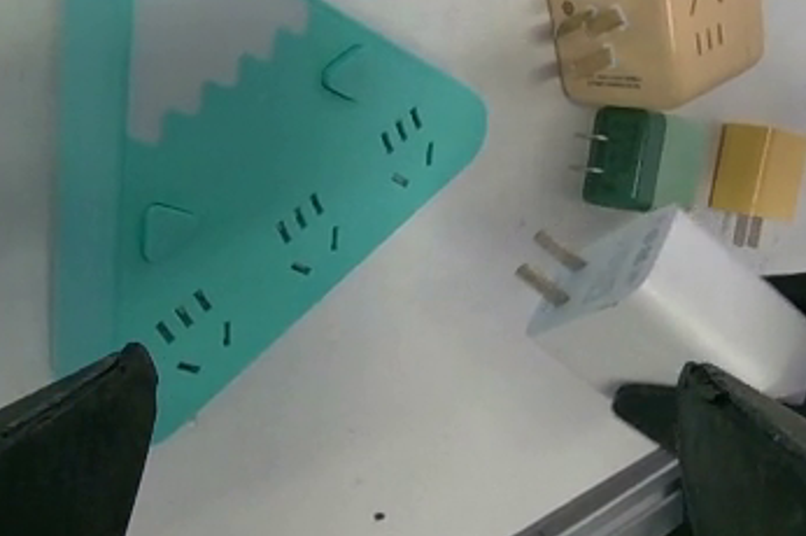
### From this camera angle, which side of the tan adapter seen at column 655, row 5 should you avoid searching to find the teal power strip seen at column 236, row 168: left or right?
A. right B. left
A.

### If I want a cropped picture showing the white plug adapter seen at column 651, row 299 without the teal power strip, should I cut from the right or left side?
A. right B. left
B.

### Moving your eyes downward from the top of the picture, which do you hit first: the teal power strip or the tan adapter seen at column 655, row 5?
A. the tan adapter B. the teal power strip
A.

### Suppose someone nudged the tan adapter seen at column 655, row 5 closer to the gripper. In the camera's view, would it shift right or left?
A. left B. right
A.

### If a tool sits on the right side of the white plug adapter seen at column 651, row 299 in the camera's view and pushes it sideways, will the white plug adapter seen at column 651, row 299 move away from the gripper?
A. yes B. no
B.

